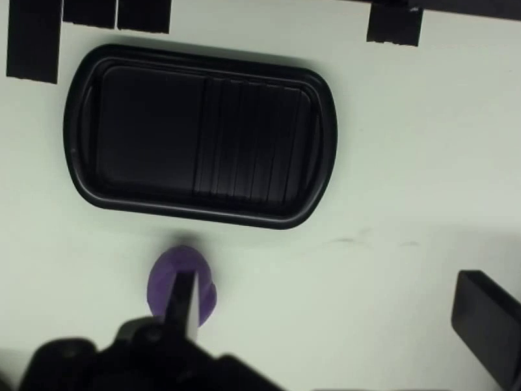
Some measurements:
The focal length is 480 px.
### Report the longest visible dimension of the black tray @ (x=137, y=135). Report lengths in centimeters. Leave out the unit.
26.5

### How broad is the black tray @ (x=137, y=135)? Report lengths in centimeters. Leave out the unit.
15.5

### Tell me the distance from the viewpoint to the black tray @ (x=137, y=135). Report lengths in centimeters. Leave out the unit.
47.9

